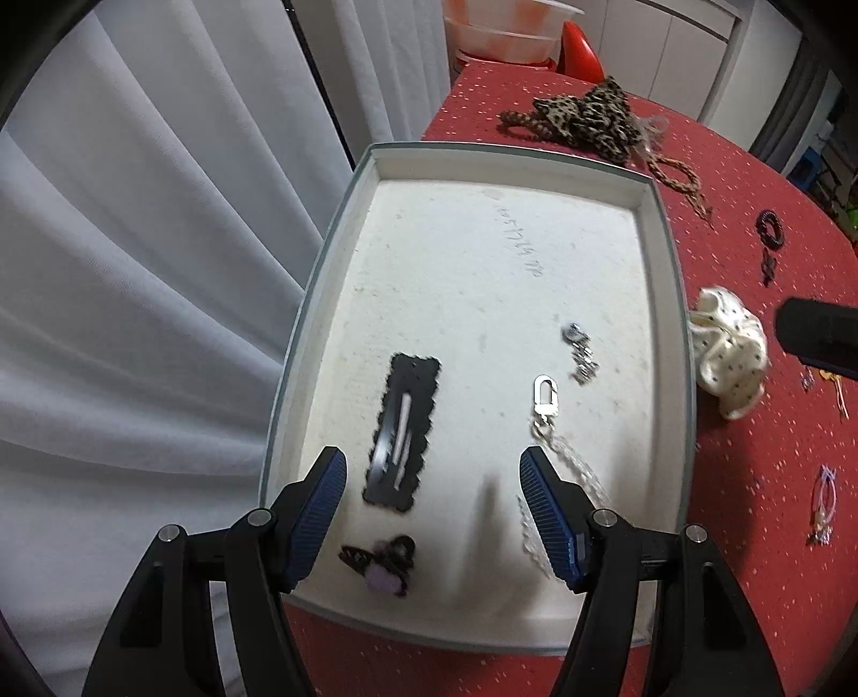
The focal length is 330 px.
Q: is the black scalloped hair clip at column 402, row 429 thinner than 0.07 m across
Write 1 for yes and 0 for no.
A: 1
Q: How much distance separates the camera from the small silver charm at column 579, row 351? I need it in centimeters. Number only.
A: 17
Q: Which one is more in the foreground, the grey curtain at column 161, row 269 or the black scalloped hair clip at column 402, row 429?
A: black scalloped hair clip
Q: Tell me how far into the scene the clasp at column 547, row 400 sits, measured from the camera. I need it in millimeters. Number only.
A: 170
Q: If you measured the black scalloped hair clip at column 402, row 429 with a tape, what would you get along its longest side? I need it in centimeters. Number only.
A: 8
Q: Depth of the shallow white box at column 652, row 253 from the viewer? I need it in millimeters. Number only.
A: 179
